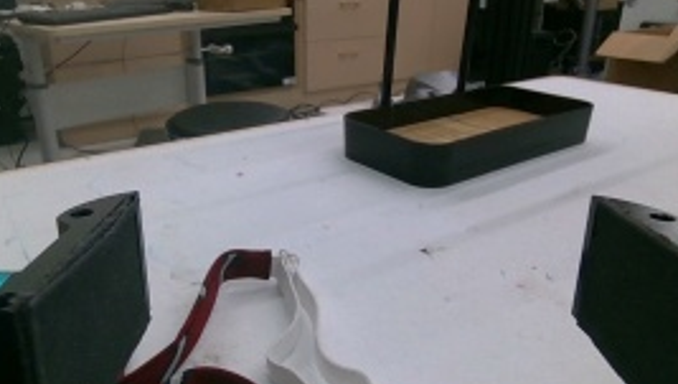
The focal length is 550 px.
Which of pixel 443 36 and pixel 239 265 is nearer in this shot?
pixel 239 265

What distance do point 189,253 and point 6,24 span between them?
4.680ft

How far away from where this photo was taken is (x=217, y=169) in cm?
39.4

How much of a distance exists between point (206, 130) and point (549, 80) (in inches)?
30.88

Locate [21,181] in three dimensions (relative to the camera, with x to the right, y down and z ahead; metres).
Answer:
(-0.216, -0.007, 0.362)

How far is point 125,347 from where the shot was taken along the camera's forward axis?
8.9cm

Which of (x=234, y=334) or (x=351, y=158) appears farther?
(x=351, y=158)

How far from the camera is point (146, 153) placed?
42.2 cm

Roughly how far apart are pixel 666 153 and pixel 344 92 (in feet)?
8.77

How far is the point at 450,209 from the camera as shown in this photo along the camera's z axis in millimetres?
337

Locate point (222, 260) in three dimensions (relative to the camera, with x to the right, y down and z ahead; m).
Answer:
(-0.051, 0.030, 0.238)

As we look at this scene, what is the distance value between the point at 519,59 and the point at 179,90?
1.58 meters

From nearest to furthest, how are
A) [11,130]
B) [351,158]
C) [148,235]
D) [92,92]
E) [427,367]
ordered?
[427,367] → [148,235] → [351,158] → [92,92] → [11,130]

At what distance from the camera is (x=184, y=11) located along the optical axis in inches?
64.89

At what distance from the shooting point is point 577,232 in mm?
312

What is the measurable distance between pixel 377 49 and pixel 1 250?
2943 mm

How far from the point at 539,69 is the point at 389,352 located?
3.47 metres

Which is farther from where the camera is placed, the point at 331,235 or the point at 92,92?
the point at 92,92

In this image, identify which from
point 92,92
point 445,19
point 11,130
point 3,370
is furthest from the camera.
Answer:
point 445,19

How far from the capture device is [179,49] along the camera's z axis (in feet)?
6.78

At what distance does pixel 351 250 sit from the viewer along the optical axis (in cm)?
28.6

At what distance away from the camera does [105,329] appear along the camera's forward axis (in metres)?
0.08

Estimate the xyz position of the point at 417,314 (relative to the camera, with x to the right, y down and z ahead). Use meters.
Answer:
(0.033, 0.052, 0.235)
